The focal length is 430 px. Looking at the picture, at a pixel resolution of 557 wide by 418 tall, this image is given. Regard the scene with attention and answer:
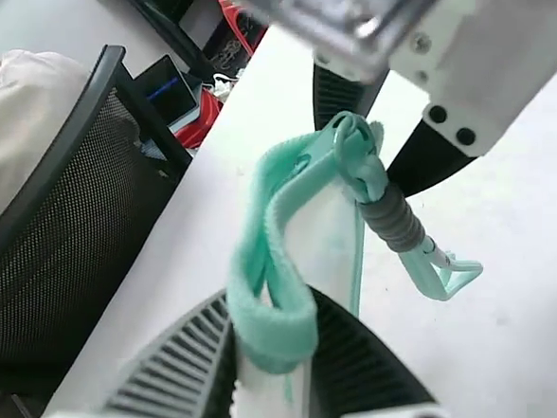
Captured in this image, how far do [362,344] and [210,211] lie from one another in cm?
44.9

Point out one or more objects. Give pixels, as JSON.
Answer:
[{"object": "black mesh office chair", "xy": [66, 236]}, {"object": "small lit screen", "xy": [172, 84]}]

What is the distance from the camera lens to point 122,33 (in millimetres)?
2211

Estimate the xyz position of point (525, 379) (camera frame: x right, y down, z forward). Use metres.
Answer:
(0.150, 0.103, 0.258)

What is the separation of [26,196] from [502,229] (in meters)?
0.52

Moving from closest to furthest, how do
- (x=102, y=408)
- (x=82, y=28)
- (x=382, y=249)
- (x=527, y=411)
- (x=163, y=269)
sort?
(x=102, y=408) → (x=527, y=411) → (x=382, y=249) → (x=163, y=269) → (x=82, y=28)

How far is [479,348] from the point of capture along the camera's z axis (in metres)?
0.28

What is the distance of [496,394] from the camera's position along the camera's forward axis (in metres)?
0.26

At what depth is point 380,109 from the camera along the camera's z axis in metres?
0.44

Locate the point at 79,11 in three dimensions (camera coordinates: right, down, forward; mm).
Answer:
(-964, -953, 2093)

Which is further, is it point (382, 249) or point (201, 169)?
point (201, 169)

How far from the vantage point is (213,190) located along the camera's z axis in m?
0.55

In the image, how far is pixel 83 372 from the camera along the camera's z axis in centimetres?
54.6

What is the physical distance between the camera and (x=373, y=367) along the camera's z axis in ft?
0.31

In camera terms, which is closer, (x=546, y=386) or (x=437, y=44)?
(x=437, y=44)

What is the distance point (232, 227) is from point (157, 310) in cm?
13.4

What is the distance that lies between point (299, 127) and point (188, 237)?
0.19m

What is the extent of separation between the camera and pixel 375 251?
363 mm
